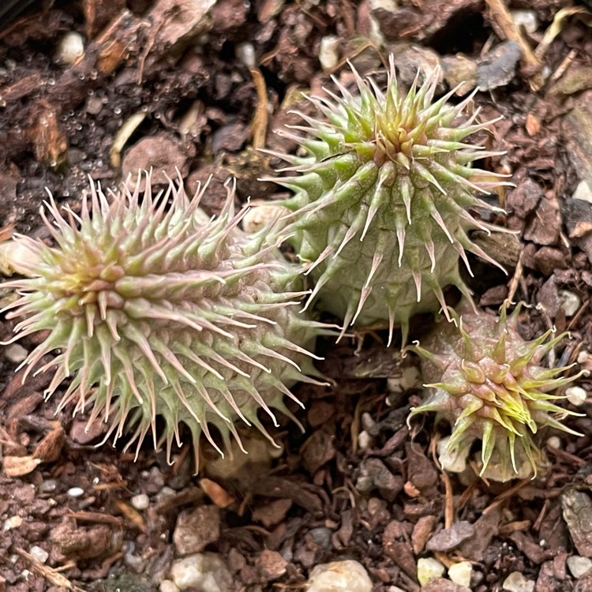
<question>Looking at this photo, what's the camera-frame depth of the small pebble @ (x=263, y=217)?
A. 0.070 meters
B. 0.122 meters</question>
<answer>B</answer>
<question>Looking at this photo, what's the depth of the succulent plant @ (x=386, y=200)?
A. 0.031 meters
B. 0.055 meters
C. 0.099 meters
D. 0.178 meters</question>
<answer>C</answer>
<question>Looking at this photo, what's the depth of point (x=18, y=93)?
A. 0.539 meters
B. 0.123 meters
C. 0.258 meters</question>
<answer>B</answer>
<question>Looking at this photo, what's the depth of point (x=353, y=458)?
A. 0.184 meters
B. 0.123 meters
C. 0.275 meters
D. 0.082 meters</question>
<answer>B</answer>
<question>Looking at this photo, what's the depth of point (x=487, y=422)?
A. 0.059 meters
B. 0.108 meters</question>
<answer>B</answer>
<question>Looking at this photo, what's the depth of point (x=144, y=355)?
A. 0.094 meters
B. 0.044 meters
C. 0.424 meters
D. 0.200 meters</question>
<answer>A</answer>
